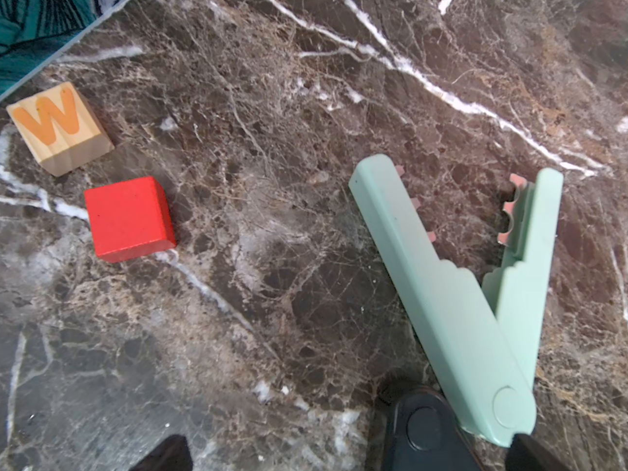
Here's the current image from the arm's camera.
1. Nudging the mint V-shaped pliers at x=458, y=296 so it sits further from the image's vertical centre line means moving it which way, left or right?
right
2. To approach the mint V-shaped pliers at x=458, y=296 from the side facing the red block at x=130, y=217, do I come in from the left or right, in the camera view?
left
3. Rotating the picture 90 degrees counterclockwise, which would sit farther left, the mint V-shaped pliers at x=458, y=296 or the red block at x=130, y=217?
the red block
